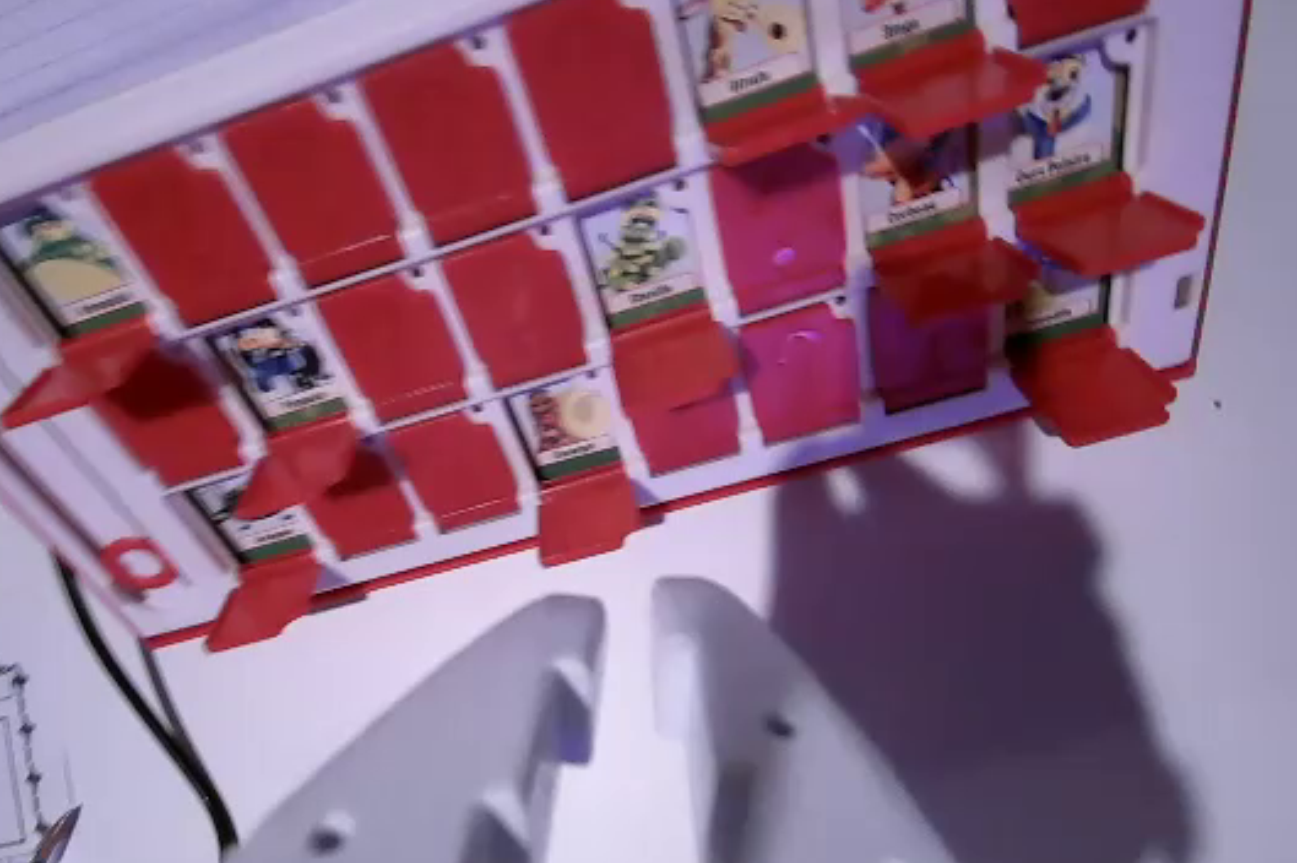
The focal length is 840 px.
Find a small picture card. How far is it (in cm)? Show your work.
Pixel: (270, 354)
Edge pixels: (239, 385), (329, 353)
Size in the image = sqrt((329 - 239)^2 + (385 - 353)^2) = 96 px
Actual size: about 2.6 cm
Distance from the camera = focal length * actual size / size in the image = 840 * 2.6 / 96 = 22.8 cm
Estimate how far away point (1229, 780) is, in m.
0.22
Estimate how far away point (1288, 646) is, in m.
0.22
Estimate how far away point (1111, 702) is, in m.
0.22
